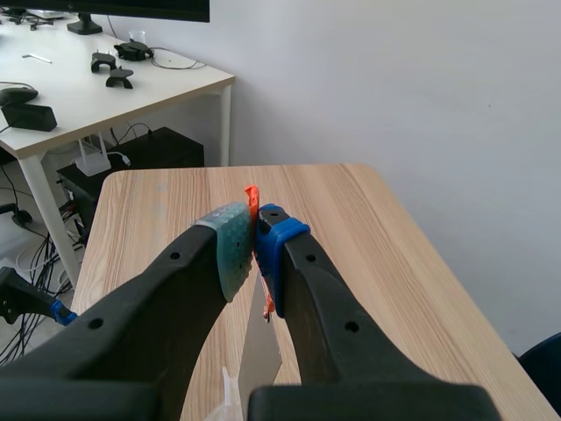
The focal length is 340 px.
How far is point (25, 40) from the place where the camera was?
1.237 metres

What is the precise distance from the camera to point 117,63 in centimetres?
114.6

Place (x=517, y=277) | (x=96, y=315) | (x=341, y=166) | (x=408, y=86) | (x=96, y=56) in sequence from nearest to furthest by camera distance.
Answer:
(x=96, y=315)
(x=341, y=166)
(x=408, y=86)
(x=517, y=277)
(x=96, y=56)

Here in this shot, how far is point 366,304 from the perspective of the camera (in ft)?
1.701

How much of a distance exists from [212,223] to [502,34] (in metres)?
0.860

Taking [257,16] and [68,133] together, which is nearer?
[68,133]

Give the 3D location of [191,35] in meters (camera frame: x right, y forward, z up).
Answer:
(-0.336, 1.208, 0.615)

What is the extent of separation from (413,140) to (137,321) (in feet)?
3.193

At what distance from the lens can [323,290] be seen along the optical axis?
0.077m

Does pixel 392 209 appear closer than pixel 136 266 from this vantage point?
No

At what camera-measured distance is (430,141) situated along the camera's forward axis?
0.912m

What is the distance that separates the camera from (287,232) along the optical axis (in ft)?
0.340

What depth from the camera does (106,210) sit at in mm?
615

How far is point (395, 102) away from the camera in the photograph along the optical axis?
913 mm

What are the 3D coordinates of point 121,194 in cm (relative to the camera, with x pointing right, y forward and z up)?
(-31.4, 65.2, 2.7)

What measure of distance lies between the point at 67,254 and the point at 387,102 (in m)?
1.005
